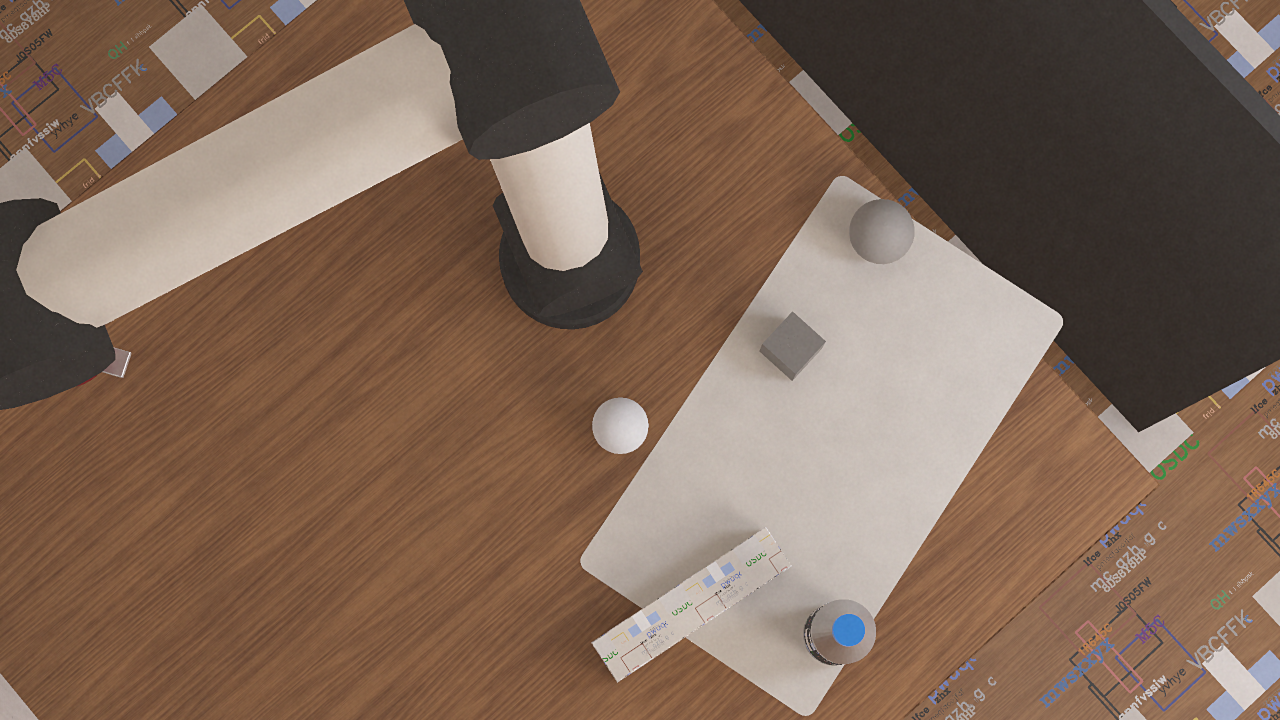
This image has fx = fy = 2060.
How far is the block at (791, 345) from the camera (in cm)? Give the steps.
Physical size: about 5.2 cm
Opposite edges: (775, 364), (809, 326)
Size in pixels = sqrt((809 - 775)^2 + (364 - 326)^2) = 51 px
Depth = focal length * physical size / size in pixels = 2060 * 5.2 / 51 = 210.0 cm
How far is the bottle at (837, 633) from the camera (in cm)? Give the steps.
Physical size: about 6.9 cm
Opposite edges: (805, 644), (873, 621)
Size in pixels = sqrt((873 - 805)^2 + (644 - 621)^2) = 72 px
Depth = focal length * physical size / size in pixels = 2060 * 6.9 / 72 = 197.4 cm
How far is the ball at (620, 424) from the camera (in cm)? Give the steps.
Physical size: about 5.5 cm
Opposite edges: (620, 398), (620, 453)
Size in pixels = 453 - 398 = 55 px
Depth = focal length * physical size / size in pixels = 2060 * 5.5 / 55 = 206.0 cm
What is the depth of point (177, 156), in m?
1.432
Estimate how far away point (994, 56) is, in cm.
243.8
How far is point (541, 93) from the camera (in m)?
1.336
